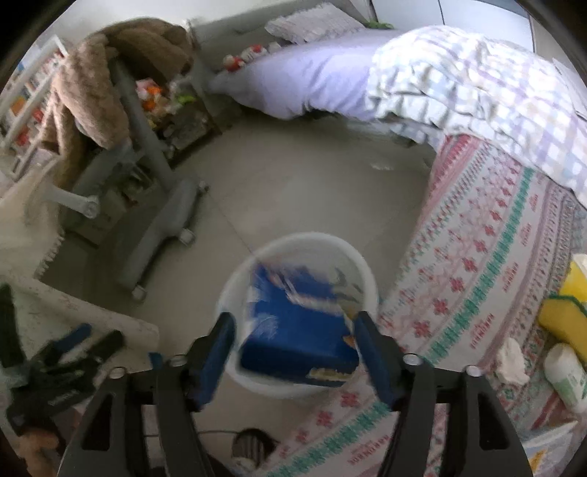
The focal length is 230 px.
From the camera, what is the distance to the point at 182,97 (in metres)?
1.002

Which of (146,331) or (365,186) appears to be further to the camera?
(365,186)

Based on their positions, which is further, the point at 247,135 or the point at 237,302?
the point at 247,135

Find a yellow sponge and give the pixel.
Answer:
(561,319)

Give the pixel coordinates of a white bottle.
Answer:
(565, 374)

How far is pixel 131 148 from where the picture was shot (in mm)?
616

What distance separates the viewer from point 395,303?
0.185 meters

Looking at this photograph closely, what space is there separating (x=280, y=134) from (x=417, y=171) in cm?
69.8

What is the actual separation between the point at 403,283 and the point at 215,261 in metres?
0.635

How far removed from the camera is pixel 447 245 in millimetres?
191

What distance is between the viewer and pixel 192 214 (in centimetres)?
90.0

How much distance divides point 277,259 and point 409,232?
423mm

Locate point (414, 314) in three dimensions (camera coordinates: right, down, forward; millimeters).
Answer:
(104, 49, 174)

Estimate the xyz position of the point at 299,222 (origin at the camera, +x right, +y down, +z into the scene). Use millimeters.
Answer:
(13, -107, 681)

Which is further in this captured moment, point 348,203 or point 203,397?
point 348,203

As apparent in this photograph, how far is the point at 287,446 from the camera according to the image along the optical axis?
0.152 meters

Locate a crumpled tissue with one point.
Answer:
(512, 361)

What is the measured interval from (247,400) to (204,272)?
1.401ft

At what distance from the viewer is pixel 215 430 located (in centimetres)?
43.2

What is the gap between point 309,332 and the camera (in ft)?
0.324

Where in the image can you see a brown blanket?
[90, 86]
